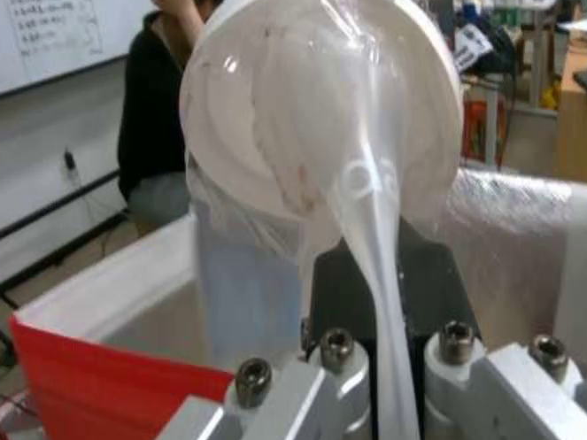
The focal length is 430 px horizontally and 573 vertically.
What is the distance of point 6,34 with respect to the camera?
195.9cm

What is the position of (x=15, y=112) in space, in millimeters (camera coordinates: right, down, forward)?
(-1317, -386, 2180)

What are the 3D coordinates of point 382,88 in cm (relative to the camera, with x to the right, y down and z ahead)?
(3.0, -3.3, 14.1)

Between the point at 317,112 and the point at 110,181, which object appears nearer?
the point at 317,112

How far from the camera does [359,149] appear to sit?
134 mm

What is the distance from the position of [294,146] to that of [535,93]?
3542mm

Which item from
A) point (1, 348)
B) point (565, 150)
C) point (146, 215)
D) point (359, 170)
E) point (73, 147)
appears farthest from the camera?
point (73, 147)

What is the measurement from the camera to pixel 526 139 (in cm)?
286.3

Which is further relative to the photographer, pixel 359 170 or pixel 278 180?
pixel 278 180

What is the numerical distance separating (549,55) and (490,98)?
1126 mm

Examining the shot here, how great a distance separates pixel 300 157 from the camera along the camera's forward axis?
0.152 m

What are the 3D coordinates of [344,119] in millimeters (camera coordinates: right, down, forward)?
(17, -25, 138)

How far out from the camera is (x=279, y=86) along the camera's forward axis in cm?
15.4

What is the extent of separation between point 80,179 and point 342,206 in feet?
8.619

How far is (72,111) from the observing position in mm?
2375

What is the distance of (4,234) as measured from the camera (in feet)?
7.152

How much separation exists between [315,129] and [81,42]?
2.380 m

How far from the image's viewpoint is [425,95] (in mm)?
151

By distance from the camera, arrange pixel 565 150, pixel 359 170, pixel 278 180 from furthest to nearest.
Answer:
pixel 565 150 > pixel 278 180 > pixel 359 170

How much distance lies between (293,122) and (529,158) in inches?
115.88

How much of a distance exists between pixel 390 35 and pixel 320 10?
25 millimetres

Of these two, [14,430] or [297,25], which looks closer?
[297,25]

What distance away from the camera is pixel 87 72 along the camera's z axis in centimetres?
228.8
